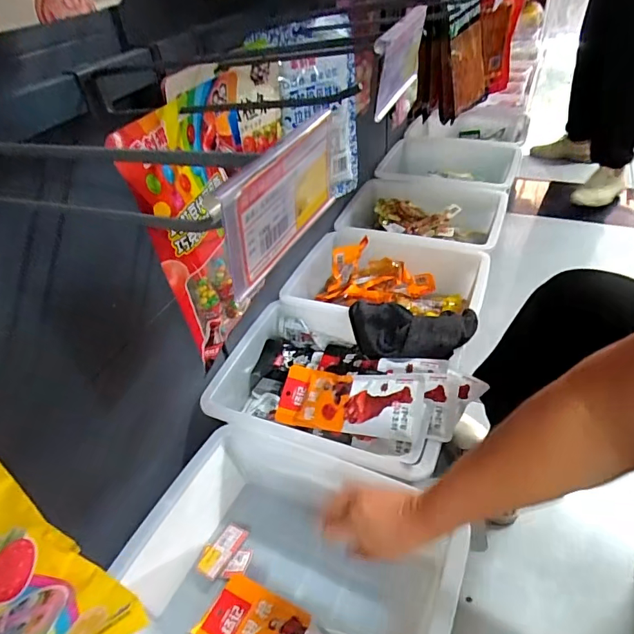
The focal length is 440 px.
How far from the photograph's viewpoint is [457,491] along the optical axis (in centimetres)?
38.4

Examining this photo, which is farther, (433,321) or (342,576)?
(433,321)

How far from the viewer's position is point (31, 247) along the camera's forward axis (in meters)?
0.436

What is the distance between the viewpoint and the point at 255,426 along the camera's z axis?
634mm

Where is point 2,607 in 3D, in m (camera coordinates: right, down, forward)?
(-0.143, 0.132, 0.201)

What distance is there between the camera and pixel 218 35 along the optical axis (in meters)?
0.502

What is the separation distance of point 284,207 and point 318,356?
0.622 meters

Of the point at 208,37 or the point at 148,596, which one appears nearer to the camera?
the point at 208,37

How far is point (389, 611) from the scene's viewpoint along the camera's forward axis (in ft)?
1.749

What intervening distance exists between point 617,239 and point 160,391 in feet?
4.607

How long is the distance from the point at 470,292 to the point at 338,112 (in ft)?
1.525

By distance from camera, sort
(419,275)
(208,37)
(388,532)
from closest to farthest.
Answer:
1. (388,532)
2. (208,37)
3. (419,275)

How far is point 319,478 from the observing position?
58.7 centimetres

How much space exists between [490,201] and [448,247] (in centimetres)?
25.2

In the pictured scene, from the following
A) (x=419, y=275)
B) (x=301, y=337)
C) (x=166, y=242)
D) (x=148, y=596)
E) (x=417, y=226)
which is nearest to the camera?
(x=166, y=242)

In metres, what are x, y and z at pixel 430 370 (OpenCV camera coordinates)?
(0.166, 0.079, 0.650)

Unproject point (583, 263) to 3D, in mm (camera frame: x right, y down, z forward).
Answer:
(855, -173, 1417)

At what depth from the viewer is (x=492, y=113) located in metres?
1.483

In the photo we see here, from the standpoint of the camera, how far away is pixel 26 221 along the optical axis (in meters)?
0.423

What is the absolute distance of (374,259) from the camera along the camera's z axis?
3.143 feet

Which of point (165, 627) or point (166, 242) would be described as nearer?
point (166, 242)

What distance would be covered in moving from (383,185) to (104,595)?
1057mm

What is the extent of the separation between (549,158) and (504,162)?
19.36 inches
